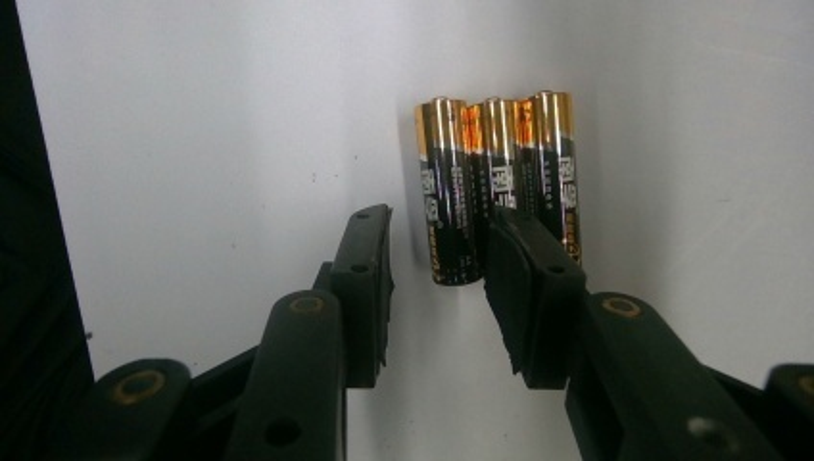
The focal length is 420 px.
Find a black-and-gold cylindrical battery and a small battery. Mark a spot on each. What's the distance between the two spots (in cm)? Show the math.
Black-and-gold cylindrical battery: pixel (550, 100), depth ≈ 10.9 cm
Small battery: pixel (438, 114), depth ≈ 10.9 cm
Gap in the image plane ≈ 2.9 cm
Depth gap = 10.9 - 10.9 = 0.0 cm
Straight-line distance = √(gap in the image plane² + depth gap²) = √(2.9² + 0.0²) = 2.9 cm
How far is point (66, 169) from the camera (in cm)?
11.4
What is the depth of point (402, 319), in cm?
12.7
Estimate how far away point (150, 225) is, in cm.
11.8
